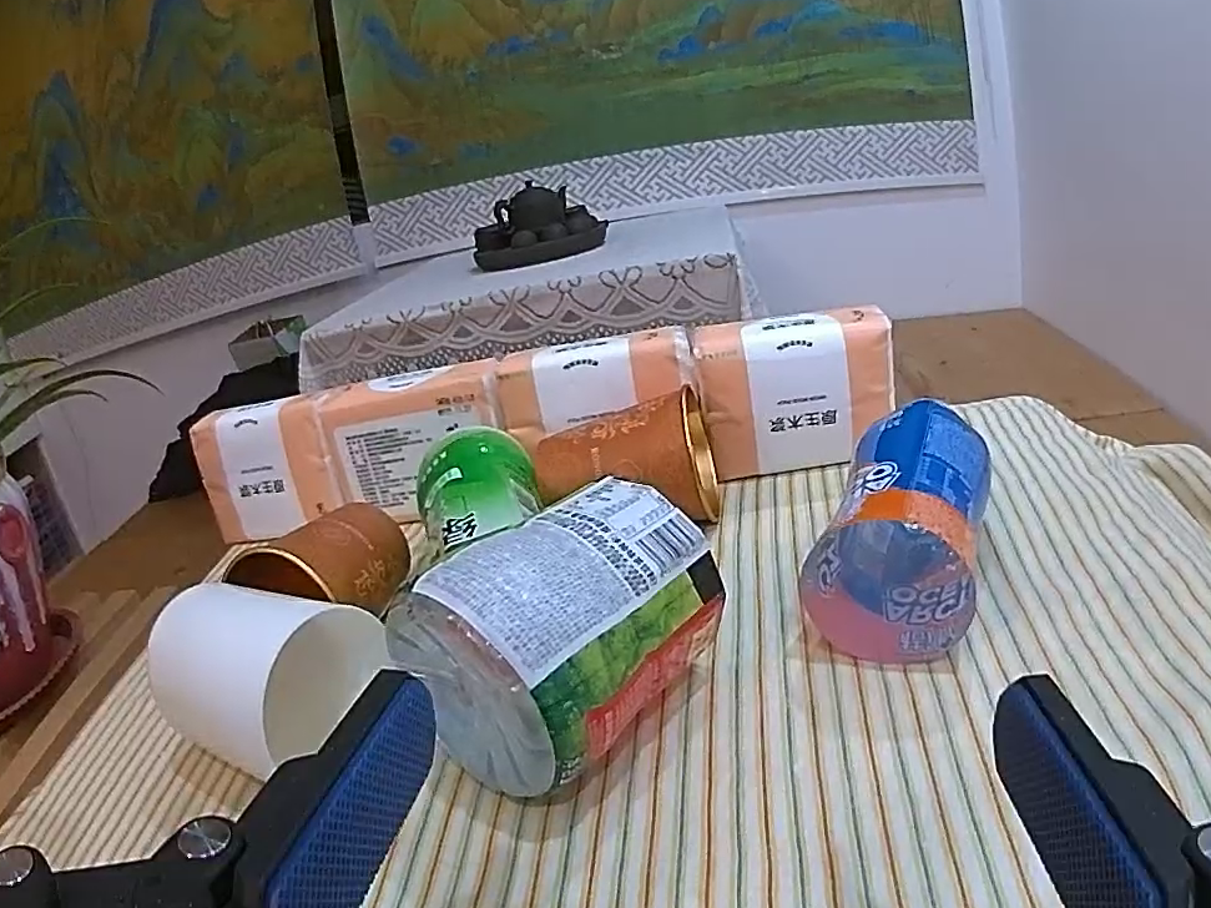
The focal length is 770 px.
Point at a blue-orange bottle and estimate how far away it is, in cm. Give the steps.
Location: (902, 539)
Endpoints: (830, 524), (975, 540)
Apparent size = √((975 - 830)² + (540 - 524)²) = 146 px
Physical size ≈ 5.5 cm
Depth = focal length · physical size / apparent size = 770 · 5.5 / 146 = 29.0 cm
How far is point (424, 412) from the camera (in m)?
0.437
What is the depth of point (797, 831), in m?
0.227
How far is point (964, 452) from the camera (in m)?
0.330
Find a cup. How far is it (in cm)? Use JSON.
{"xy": [260, 676], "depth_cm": 22.0}
